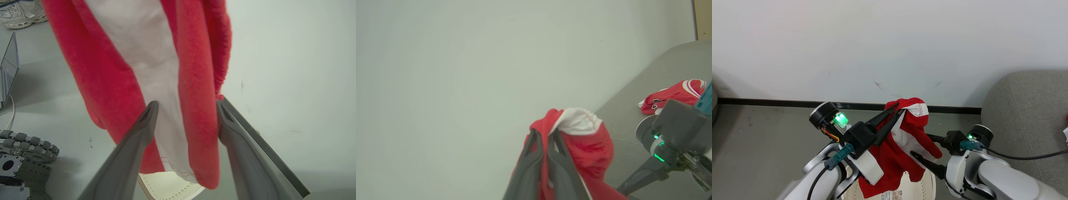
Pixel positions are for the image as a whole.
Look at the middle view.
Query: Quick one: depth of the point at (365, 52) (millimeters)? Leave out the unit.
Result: 396
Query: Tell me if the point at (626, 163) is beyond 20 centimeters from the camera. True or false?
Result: True.
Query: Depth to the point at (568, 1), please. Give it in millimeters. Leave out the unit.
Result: 672
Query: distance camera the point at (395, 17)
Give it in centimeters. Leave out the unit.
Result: 41.8
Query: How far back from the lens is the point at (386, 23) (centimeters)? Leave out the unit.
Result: 41.0
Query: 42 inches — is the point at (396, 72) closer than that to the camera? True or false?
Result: True.
